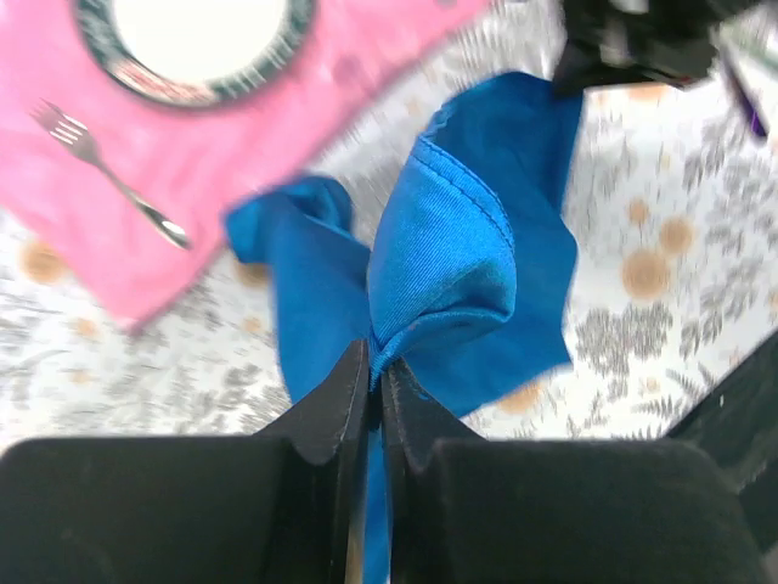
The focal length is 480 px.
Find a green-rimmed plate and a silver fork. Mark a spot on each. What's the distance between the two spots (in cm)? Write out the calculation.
Green-rimmed plate: at (185, 54), depth ≈ 39.3 cm
Silver fork: at (68, 130), depth ≈ 39.4 cm
Difference in the image plane ≈ 11.7 cm
Depth difference = 39.4 - 39.3 = 0.1 cm
Straight-line distance = √(difference in the image plane² + depth difference²) = √(11.7² + 0.1²) = 11.7 cm
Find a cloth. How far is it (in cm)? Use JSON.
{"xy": [457, 292], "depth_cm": 13.8}
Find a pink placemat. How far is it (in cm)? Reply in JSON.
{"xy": [192, 163], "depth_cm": 39.4}
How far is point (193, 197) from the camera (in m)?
0.396
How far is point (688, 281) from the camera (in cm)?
40.1
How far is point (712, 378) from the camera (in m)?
0.399
